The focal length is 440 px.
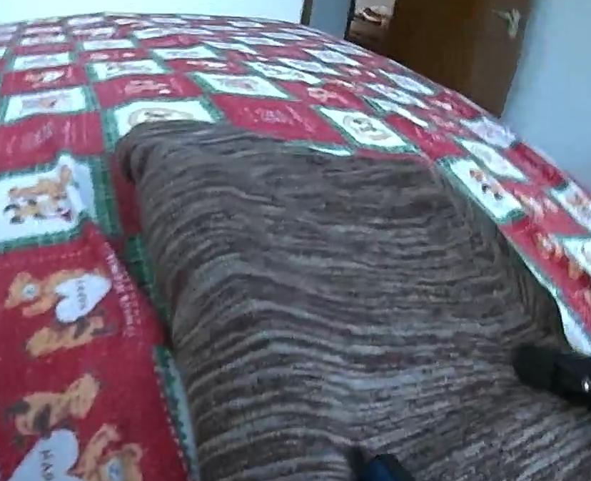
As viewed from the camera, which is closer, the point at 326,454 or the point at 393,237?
the point at 326,454

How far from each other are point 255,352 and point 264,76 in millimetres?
448

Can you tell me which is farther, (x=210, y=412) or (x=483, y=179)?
(x=483, y=179)

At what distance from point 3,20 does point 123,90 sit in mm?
1680

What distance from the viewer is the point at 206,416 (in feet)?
0.364

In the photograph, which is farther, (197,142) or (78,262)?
(197,142)

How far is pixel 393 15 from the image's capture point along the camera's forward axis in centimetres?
274.1

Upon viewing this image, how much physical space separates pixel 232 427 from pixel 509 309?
0.152 metres

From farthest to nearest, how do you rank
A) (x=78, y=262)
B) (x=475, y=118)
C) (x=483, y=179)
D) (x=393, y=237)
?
(x=475, y=118)
(x=483, y=179)
(x=393, y=237)
(x=78, y=262)

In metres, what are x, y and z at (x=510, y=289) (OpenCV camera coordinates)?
(0.111, 0.018, 0.203)

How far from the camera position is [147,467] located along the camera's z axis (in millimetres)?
113

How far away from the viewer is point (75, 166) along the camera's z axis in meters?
0.252

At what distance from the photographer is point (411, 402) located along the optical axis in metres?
0.134

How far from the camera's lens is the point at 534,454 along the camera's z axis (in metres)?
0.131

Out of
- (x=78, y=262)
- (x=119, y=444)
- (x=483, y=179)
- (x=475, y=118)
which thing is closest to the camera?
(x=119, y=444)

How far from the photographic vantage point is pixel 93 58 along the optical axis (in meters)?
0.498

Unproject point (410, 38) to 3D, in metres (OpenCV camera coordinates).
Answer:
(0.834, -1.351, 2.637)

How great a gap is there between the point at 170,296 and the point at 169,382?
31mm

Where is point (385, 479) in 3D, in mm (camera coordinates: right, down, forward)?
(24, 54, 91)

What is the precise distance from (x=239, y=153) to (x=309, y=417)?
0.143 metres

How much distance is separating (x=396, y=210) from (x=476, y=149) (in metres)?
0.348

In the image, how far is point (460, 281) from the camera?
0.198 metres

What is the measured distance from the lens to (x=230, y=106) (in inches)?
14.88
